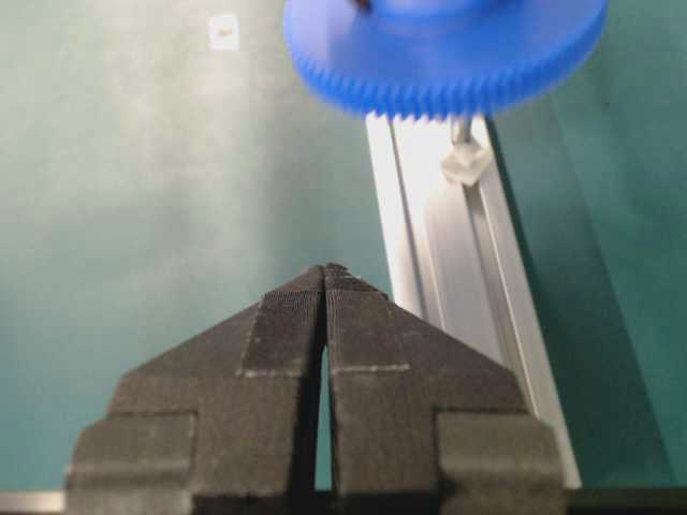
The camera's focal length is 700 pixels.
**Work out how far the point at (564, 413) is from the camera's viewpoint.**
29.9 cm

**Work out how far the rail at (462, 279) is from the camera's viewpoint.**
32.2 cm

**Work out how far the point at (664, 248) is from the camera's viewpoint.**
33.0 cm

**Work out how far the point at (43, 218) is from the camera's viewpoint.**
38.6 cm

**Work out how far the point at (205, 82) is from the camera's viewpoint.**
41.9 cm

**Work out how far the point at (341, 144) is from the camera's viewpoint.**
38.3 cm

